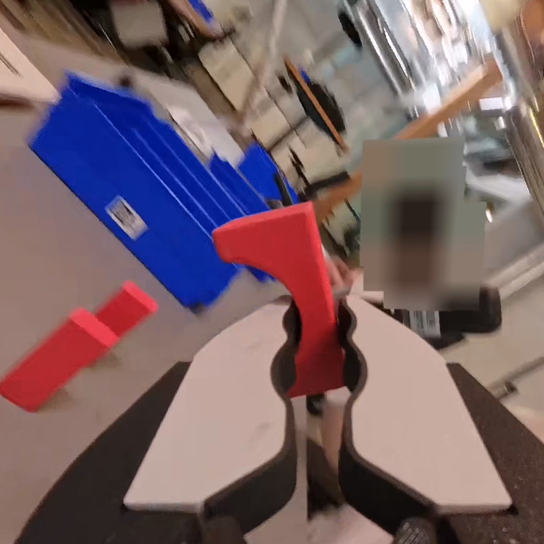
distance camera the surface at (480, 350) Answer: 341.8 centimetres
How distant is the surface at (480, 350) from the surface at (403, 19)? Answer: 437.4 centimetres
Based on this photo, what's the distance between the surface at (533, 148) and the surface at (175, 330)? Answer: 376.6 centimetres
